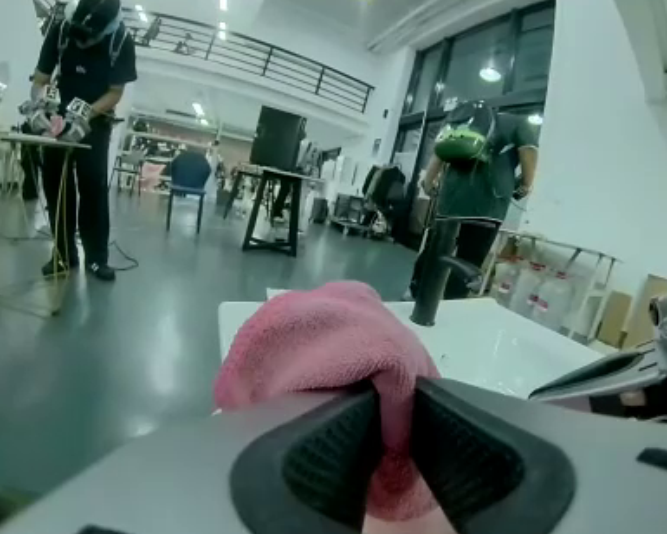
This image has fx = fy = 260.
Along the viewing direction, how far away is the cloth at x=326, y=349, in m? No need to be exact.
0.10 m

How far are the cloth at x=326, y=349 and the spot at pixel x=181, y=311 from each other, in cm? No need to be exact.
143 cm

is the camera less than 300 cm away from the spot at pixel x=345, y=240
no

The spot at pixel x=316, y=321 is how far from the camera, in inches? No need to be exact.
4 in

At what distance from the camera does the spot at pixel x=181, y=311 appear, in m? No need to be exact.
1.29 m

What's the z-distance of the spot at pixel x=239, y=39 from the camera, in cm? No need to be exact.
394 cm

